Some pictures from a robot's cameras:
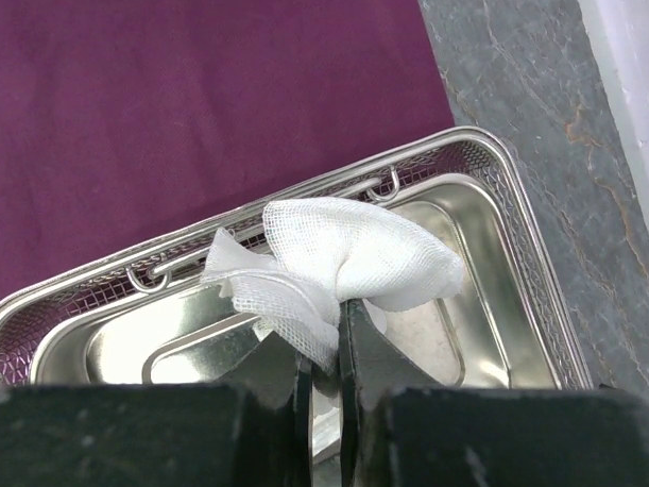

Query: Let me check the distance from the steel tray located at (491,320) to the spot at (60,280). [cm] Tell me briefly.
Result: 23.7 centimeters
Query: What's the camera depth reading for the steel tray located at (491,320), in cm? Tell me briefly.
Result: 28.6 centimeters, roughly.
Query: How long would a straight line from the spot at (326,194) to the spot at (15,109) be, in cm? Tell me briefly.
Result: Approximately 17.6 centimeters.
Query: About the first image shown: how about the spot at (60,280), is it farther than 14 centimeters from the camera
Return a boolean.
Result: true
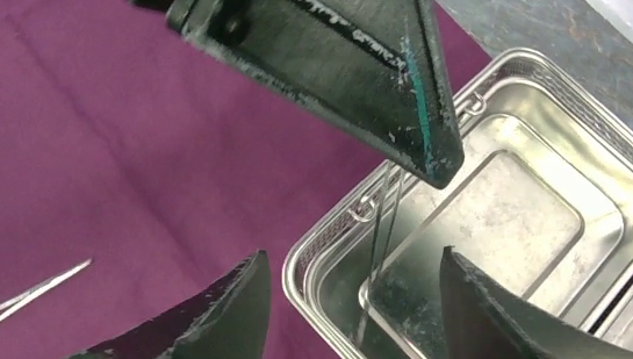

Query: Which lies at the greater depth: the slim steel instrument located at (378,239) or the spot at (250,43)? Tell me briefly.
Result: The slim steel instrument located at (378,239).
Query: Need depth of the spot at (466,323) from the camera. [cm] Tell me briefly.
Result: 11.1 centimeters, roughly.
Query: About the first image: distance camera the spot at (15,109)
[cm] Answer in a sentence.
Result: It's roughly 24.4 centimeters from the lens.
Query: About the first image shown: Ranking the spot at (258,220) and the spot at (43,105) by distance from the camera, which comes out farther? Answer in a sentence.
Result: I think the spot at (43,105).
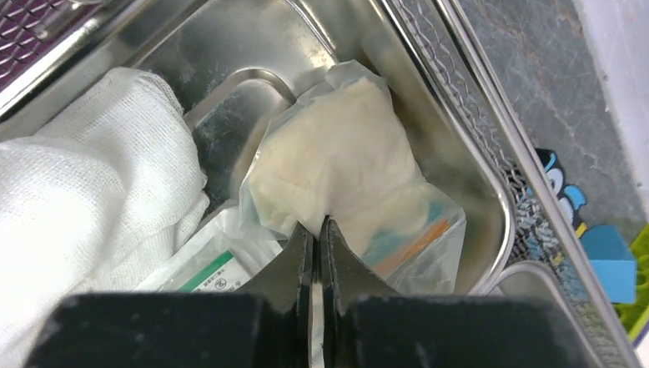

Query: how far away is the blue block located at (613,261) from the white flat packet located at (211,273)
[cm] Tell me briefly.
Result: Close to 24.2 centimeters.
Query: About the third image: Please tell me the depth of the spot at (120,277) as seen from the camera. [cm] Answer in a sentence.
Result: That's 12.7 centimeters.
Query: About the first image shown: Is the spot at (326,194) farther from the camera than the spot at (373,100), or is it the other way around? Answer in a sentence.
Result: It's the spot at (373,100).
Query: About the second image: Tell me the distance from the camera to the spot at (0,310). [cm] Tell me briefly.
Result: 35.7 centimeters, roughly.
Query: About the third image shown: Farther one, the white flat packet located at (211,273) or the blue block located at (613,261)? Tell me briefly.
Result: The blue block, by depth.
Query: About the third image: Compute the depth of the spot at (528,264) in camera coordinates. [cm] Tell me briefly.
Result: Close to 16.0 centimeters.
